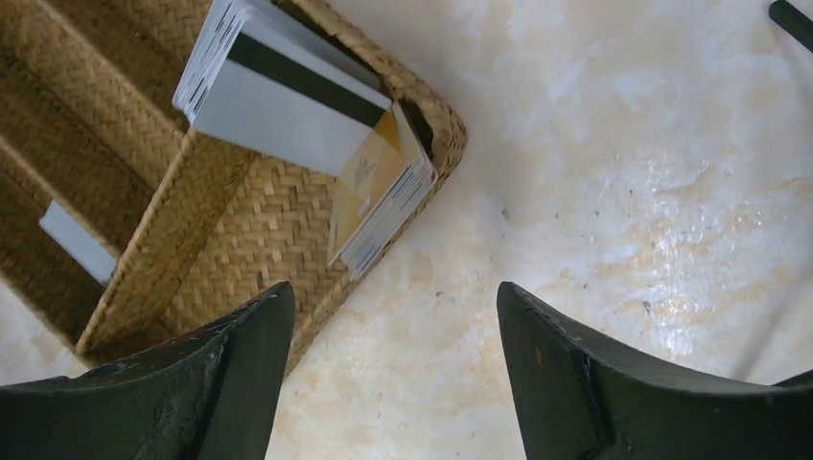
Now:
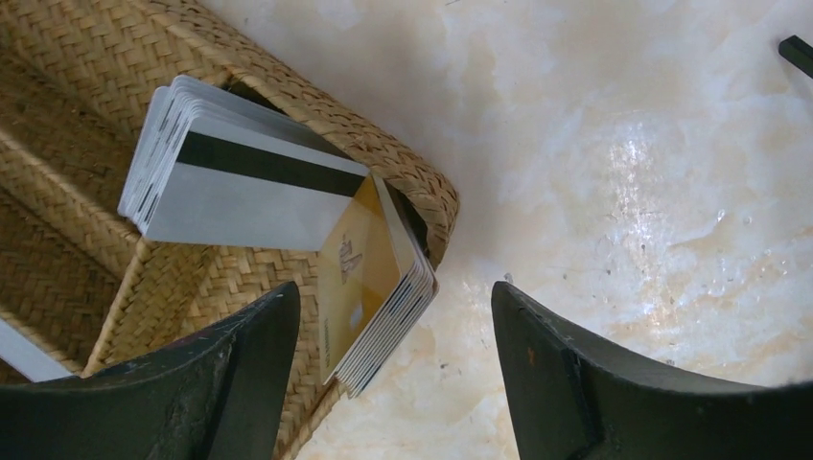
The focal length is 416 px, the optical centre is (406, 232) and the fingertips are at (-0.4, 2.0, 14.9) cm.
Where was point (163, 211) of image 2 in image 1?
[209, 106]
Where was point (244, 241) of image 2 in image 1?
[274, 151]
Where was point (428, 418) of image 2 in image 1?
[419, 343]
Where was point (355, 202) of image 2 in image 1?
[374, 133]
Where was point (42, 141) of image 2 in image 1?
[111, 49]
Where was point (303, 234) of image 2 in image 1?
[326, 154]
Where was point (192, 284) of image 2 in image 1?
[221, 198]
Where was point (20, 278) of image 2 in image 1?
[75, 176]
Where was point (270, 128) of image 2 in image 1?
[308, 45]
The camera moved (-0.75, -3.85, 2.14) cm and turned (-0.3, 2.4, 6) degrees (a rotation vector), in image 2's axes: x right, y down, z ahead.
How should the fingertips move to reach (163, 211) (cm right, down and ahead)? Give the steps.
Match in image 1: (209, 106)
Lens distortion: small
Corrected for the turn = (209, 106) rotated by (0.3, -2.4, -6) degrees = (174, 124)
Parallax in y = 124 - 211 = -87 px
Pixels from centre = 124 - 232 = -108 px
Depth = (focal length · move down - pixels from centre · move ahead) / parallax = (416 · (-3.85) - (-108) · 2.14) / (-87) = (-1601.6 - (-231.12)) / (-87) = -1370.48 / (-87) = 15.8 cm
Right of the camera = (x - centre x) · depth / focal length = (163 - 406) · 15.8 / 416 = -9.2 cm
Down from the camera = (y - centre y) · depth / focal length = (211 - 232) · 15.8 / 416 = -0.8 cm
From the fingertips = (right, down, depth) - fingertips = (-9.2, -0.8, 15.8) - (-0.4, 2.0, 14.9) = (-8.8, -2.8, 0.9) cm
If I closed now, would that point be between the fingertips? no
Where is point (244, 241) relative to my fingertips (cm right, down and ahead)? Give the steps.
Match in image 1: (274, 151)
Lens distortion: small
Corrected for the turn = (274, 151) rotated by (0.3, -2.4, -6) degrees = (246, 163)
Parallax in y = 163 - 241 = -78 px
Pixels from centre = 163 - 232 = -69 px
Depth = (focal length · move down - pixels from centre · move ahead) / parallax = (416 · (-3.85) - (-69) · 2.14) / (-78) = (-1601.6 - (-147.66)) / (-78) = -1453.94 / (-78) = 18.6 cm
Right of the camera = (x - centre x) · depth / focal length = (244 - 406) · 18.6 / 416 = -7.2 cm
Down from the camera = (y - centre y) · depth / focal length = (241 - 232) · 18.6 / 416 = 0.4 cm
From the fingertips = (right, down, depth) - fingertips = (-7.2, 0.4, 18.6) - (-0.4, 2.0, 14.9) = (-6.8, -1.6, 3.7) cm
If I closed now, would that point be between the fingertips? no
